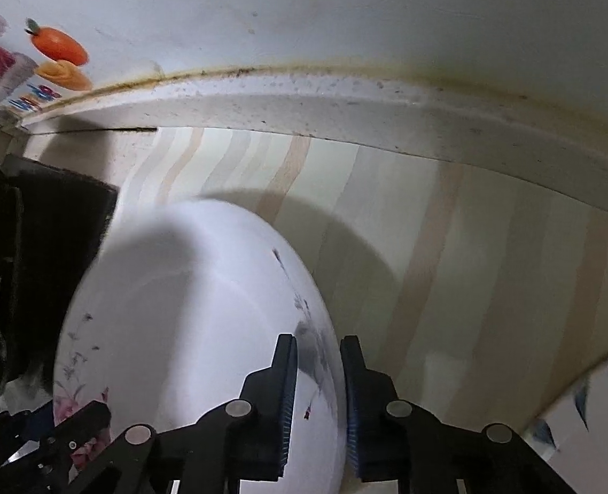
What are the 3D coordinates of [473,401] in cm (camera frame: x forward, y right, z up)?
(11.4, 7.0, -6.4)

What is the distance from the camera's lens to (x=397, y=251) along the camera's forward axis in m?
0.142

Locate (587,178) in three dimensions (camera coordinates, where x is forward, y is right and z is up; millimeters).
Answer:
(95, 114, 30)

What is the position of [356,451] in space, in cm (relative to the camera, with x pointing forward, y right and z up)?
(6.3, 1.1, -4.5)

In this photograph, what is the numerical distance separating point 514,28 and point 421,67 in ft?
0.142

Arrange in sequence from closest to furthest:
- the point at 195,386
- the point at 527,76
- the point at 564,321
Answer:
the point at 527,76, the point at 564,321, the point at 195,386

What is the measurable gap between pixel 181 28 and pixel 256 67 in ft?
0.142

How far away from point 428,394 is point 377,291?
0.051 meters

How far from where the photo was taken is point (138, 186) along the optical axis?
8.90 inches

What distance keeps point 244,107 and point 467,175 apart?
0.119 m

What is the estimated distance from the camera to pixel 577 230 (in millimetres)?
109

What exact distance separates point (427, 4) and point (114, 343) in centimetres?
21.5

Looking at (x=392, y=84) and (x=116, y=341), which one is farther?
(x=116, y=341)

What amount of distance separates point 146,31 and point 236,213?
11.1 centimetres

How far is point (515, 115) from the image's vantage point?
9.6 cm

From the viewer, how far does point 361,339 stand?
139mm

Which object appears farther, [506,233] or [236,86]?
[236,86]

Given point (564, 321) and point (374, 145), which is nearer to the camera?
point (564, 321)

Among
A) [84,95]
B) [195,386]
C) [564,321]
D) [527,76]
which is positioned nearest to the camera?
[527,76]

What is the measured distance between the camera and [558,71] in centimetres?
7.3

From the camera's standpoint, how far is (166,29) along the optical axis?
0.417ft

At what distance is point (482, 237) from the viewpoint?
0.418ft

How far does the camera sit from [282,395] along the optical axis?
79mm
